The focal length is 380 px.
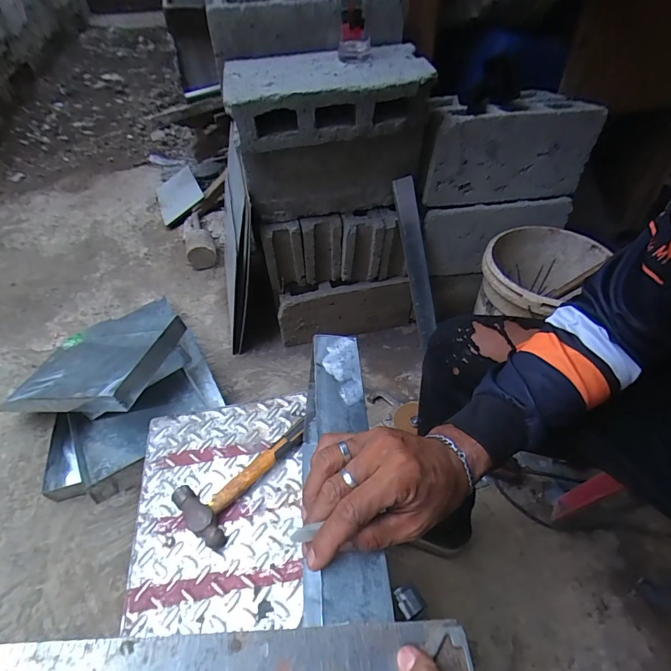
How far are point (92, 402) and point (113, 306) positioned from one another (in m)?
0.637

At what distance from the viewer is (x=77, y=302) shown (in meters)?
1.313

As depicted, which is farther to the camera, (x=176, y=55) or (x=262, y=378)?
(x=176, y=55)

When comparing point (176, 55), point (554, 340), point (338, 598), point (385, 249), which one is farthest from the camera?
point (176, 55)

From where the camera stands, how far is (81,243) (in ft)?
5.140

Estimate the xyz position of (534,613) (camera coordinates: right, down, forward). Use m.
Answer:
(0.374, 0.523, 0.717)

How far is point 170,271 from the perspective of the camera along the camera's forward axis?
1.470 m

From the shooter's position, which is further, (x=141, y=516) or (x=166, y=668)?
(x=141, y=516)

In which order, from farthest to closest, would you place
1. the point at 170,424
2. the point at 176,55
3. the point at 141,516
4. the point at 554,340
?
the point at 176,55
the point at 170,424
the point at 141,516
the point at 554,340

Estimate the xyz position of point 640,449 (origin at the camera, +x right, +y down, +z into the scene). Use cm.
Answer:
(35.5, 13.2, 44.4)

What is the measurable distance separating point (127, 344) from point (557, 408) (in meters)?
1.055

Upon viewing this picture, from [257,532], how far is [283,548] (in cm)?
4.3

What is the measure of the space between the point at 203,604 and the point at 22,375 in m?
1.007

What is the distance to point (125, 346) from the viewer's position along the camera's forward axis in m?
1.061

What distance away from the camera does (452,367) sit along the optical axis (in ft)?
1.542

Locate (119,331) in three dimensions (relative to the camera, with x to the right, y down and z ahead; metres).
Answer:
(-0.595, -0.012, 1.051)

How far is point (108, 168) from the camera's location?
79.01 inches

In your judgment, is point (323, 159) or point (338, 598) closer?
point (338, 598)

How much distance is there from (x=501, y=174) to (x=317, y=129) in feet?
1.561

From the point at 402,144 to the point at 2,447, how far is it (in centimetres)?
121.1

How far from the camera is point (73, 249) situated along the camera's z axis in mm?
1535

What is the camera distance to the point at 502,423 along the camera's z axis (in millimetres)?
345

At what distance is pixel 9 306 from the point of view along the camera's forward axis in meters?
1.300
